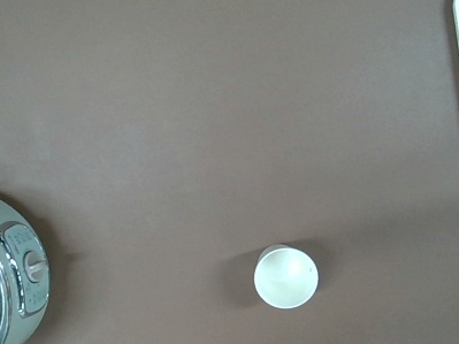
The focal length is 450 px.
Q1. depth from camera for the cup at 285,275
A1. around 56 cm

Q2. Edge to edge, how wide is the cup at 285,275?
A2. around 8 cm

